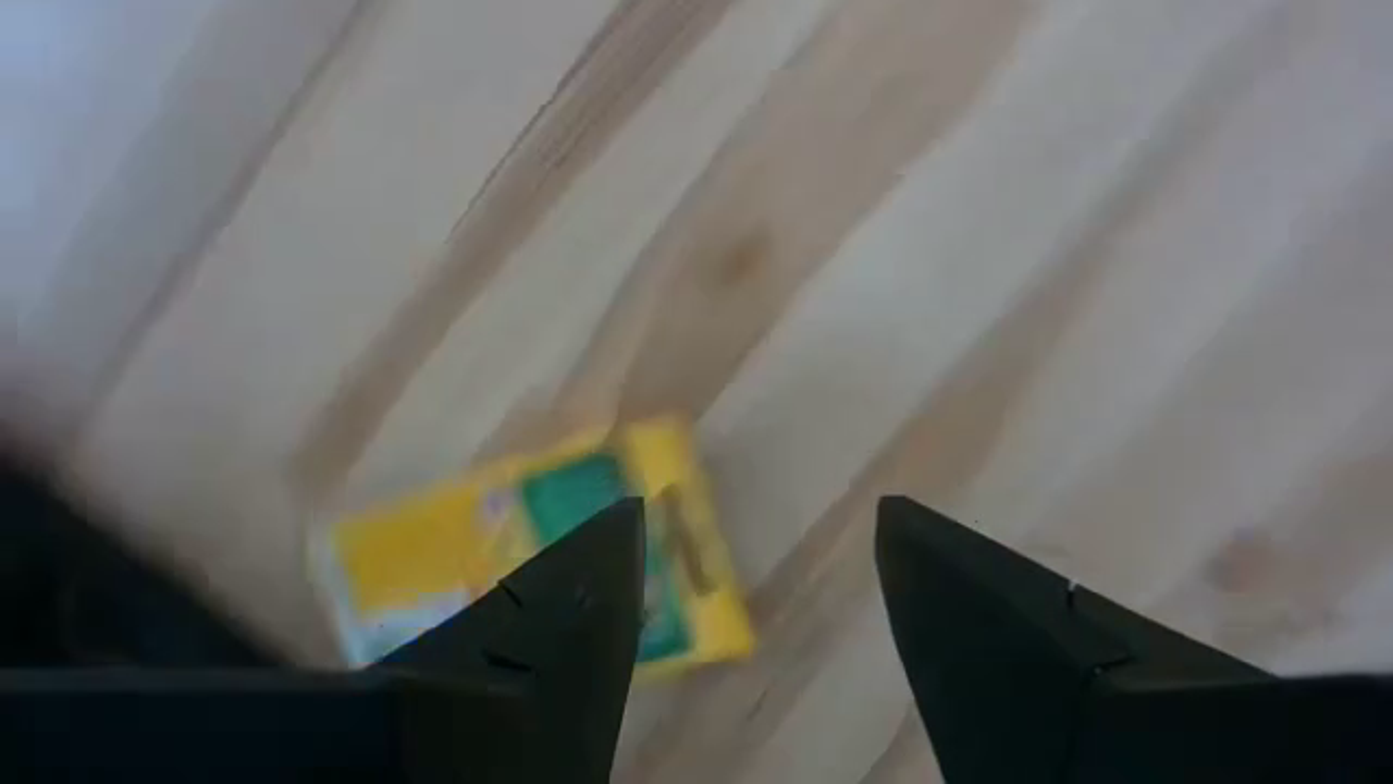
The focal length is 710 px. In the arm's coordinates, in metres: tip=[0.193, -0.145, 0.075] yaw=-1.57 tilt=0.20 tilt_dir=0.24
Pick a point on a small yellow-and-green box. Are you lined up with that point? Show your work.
Small yellow-and-green box: at (571, 495)
Spot straight below the gripper: (754, 415)
Gap right in the image ~ -0.052 m
Gap up in the image ~ -0.022 m
Image right, in the arm's axes = (cos(yaw), sin(yaw)) = (cos(-1.57), sin(-1.57)) = (0.001, -1.000)
Image up, in the arm's axes = (-sin(yaw), cos(yaw)) = (1.000, 0.001)
Move = gap right * image right + gap up * image up = -0.052 * (0.001, -1.000) + (-0.022) * (1.000, 0.001) = (-0.022, 0.052) m
New position = tip + move = (0.193, -0.145) + (-0.022, 0.052) = (0.171, -0.093) m
Distance to move = sqrt((-0.022)**2 + 0.052**2) = 0.056 m
Lined up (within 0.02 m)? 0.056 >= 0.02, so no
